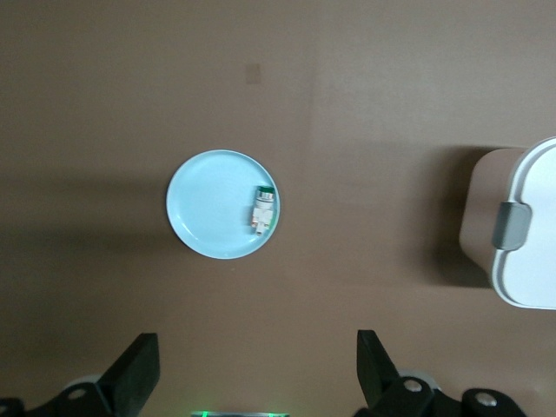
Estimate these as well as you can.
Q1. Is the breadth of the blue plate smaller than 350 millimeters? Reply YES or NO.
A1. YES.

